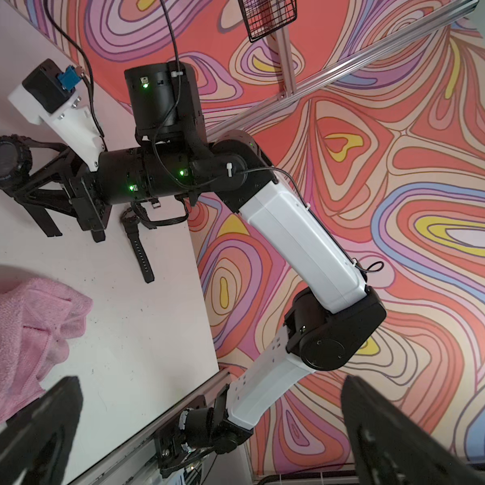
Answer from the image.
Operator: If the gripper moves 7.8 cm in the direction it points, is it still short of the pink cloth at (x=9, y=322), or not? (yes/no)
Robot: Yes
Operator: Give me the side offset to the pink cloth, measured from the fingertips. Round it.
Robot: Compared with the fingertips, the pink cloth sits off to the side by 20 cm to the left.
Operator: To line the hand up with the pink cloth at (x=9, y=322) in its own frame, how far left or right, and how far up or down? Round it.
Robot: The alignment correction needed for the pink cloth at (x=9, y=322) in the gripper's frame is 20 cm to the left and 10 cm down.
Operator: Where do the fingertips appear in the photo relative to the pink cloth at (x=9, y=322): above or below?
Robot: In the photo, the fingertips are below the pink cloth at (x=9, y=322).
